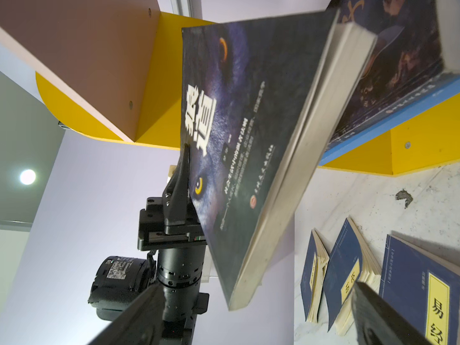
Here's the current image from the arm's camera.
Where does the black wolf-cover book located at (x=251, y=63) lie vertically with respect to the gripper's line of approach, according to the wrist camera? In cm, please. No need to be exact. up by 8 cm
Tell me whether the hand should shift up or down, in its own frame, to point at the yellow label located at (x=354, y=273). down
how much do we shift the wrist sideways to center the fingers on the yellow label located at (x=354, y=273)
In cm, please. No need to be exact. right by 19 cm
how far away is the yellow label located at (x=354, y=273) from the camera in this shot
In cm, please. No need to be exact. 39 cm
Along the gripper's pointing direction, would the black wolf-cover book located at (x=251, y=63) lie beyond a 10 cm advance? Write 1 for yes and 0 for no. 0
